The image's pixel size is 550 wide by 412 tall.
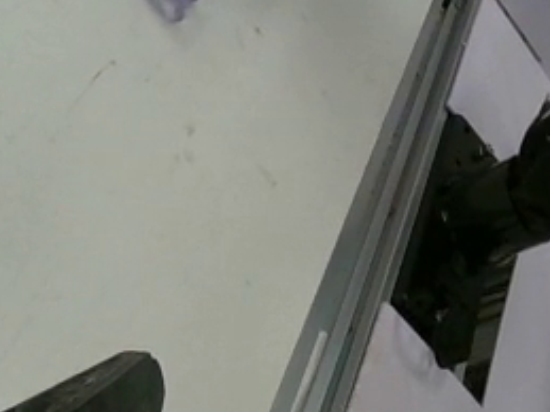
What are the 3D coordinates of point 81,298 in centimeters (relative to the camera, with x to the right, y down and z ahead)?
(-7.8, 3.8, 35.5)

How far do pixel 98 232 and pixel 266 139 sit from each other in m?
0.133

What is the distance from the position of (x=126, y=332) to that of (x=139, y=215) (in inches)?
2.22

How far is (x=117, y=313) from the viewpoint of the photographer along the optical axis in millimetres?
364

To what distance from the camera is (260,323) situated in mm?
419

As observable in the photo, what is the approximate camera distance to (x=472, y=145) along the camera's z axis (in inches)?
24.87

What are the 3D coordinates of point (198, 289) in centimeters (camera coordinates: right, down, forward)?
(-3.5, 4.0, 40.0)

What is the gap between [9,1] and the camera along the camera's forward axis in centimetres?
38.7

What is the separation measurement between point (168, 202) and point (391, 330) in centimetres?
16.1

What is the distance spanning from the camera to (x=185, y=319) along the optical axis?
15.27 inches

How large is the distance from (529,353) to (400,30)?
260 millimetres

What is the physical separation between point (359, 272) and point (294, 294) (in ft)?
0.202

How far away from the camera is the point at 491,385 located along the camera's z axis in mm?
548

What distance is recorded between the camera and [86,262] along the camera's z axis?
0.363 meters

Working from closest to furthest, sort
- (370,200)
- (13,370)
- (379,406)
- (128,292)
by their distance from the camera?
(13,370) < (128,292) < (379,406) < (370,200)

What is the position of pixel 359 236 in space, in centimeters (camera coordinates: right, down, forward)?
(5.2, 1.9, 50.3)

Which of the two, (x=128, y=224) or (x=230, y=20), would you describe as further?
(x=230, y=20)

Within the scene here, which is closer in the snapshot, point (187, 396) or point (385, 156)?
point (187, 396)

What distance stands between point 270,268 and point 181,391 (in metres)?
0.092

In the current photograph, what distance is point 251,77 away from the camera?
48.4cm

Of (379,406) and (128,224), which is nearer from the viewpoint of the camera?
(128,224)

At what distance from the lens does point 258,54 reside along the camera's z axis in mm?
498

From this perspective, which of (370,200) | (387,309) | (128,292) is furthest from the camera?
(370,200)
